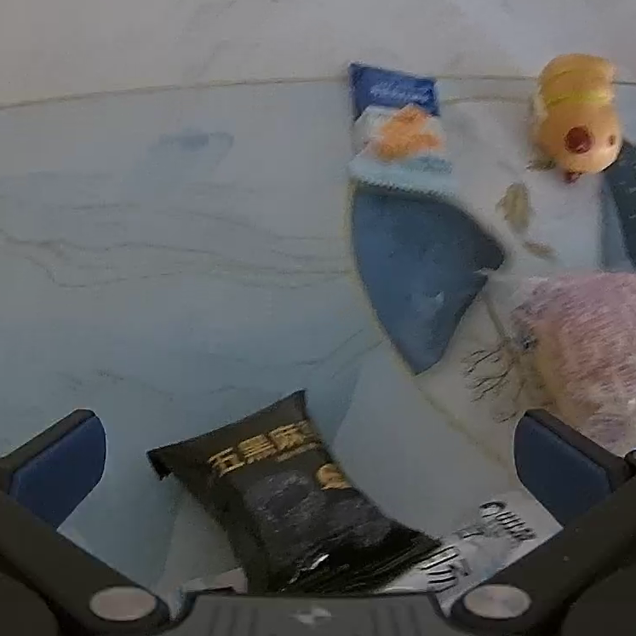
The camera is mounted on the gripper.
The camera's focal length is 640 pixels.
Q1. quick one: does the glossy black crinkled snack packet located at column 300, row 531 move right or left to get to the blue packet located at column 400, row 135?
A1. right

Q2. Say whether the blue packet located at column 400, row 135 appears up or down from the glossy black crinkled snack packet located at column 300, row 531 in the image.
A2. up

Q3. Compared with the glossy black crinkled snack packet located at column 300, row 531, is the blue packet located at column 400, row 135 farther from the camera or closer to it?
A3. farther

